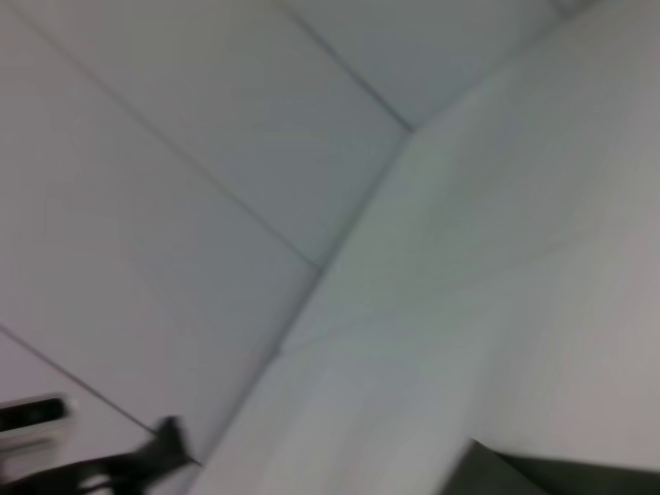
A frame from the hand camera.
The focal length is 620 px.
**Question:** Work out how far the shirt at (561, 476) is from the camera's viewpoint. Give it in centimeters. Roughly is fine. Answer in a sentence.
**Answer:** The shirt at (561, 476) appears at a camera distance of 36 centimeters.

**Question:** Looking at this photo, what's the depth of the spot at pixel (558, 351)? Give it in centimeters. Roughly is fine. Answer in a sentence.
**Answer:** In this image, the depth of the spot at pixel (558, 351) is roughly 44 centimeters.

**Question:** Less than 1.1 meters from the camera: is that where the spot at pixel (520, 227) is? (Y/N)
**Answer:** Y.

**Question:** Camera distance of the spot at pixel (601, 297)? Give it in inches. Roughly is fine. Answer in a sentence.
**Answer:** In this image, the depth of the spot at pixel (601, 297) is roughly 18 inches.

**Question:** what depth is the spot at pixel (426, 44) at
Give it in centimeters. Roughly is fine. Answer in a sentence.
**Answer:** In camera coordinates, the spot at pixel (426, 44) has a depth of 117 centimeters.

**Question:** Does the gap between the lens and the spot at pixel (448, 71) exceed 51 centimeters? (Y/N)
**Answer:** Y.

